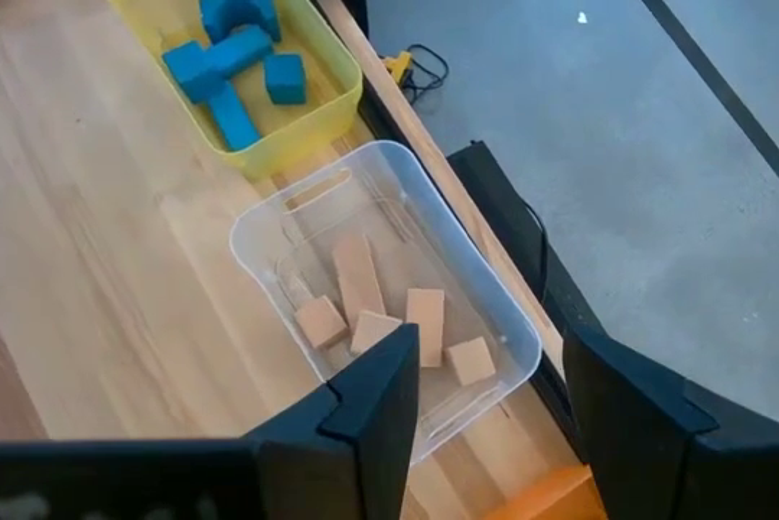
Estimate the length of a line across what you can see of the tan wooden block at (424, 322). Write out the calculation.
Actual span ≈ 6.0 cm
Opposite edges: (424, 289), (424, 366)
Apparent span = 366 - 289 = 77 px
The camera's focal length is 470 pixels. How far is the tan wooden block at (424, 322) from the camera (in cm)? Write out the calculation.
Distance from the camera = focal length × actual span / apparent span = 470 × 6.0 / 77 = 36.6 cm
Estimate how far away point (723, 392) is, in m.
1.30
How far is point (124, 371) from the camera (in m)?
0.35
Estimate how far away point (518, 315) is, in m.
0.36
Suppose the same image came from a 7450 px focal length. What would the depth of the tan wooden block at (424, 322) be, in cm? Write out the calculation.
Distance from the camera = focal length × actual span / apparent span = 7450 × 6.0 / 77 = 580.5 cm
